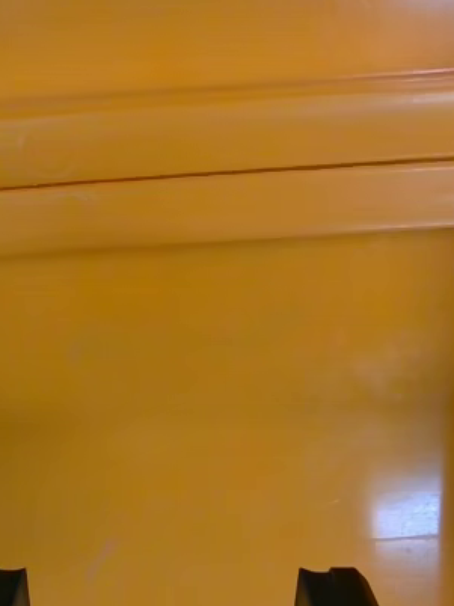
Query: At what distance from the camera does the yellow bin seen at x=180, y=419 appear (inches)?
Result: ~8.7 in.
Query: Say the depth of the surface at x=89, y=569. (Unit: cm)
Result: ~23.9 cm.
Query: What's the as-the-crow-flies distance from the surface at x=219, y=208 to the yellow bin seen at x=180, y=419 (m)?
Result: ~0.110 m.
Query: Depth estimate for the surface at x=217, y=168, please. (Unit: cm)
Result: ~13.1 cm.
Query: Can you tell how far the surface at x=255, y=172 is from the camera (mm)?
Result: ~133 mm.
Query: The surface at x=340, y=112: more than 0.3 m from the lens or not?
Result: No.
